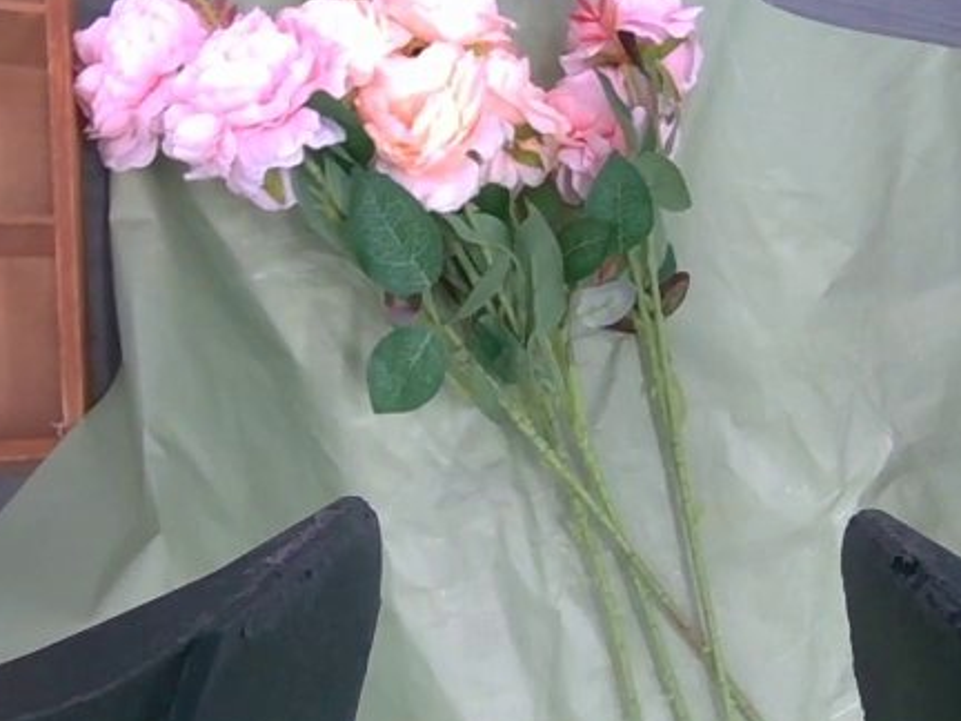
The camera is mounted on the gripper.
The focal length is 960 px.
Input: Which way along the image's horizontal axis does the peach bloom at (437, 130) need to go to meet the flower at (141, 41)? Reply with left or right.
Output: left
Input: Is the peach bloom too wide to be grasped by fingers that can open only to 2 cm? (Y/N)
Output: Y
